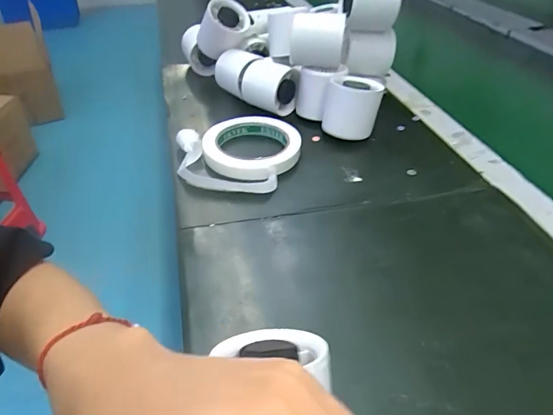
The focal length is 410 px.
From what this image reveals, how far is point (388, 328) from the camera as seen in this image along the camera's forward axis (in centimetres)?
28.2

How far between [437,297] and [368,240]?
6.9 centimetres

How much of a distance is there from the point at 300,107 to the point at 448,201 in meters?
0.207

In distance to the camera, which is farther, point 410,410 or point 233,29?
point 233,29

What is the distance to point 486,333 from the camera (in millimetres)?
284

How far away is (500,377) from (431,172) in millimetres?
214

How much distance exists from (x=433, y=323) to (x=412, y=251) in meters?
0.066

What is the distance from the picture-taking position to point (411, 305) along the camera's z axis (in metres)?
0.296

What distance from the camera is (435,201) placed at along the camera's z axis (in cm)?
38.4

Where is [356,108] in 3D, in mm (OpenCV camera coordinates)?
(82, -103, 430)

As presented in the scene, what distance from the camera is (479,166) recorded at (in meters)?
0.432

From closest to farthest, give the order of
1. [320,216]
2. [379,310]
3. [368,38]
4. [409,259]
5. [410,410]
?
[410,410]
[379,310]
[409,259]
[320,216]
[368,38]

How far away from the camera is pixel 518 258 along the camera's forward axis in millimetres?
334

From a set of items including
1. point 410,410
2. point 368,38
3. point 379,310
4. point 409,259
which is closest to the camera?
point 410,410

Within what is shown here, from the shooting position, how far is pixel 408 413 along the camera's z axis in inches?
9.53

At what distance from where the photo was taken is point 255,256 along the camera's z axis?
32.8 centimetres

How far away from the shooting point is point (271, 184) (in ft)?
1.276

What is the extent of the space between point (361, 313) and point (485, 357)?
0.258 feet

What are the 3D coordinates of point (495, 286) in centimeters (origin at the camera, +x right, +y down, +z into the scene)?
(16.0, 5.8, 31.2)

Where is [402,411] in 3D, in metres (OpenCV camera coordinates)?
(0.072, 0.118, 0.243)

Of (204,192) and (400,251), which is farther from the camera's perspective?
(204,192)

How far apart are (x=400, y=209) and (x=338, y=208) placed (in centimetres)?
5.5

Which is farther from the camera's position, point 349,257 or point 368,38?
point 368,38
